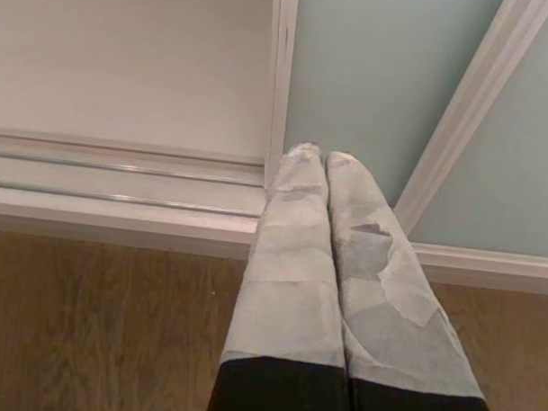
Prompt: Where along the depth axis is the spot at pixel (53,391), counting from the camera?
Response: ~0.699m

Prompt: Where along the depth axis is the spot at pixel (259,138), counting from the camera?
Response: ~0.765m

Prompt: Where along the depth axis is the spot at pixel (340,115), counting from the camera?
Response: ~0.552m

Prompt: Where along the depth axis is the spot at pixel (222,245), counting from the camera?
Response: ~0.761m

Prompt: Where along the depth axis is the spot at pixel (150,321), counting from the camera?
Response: ~0.742m

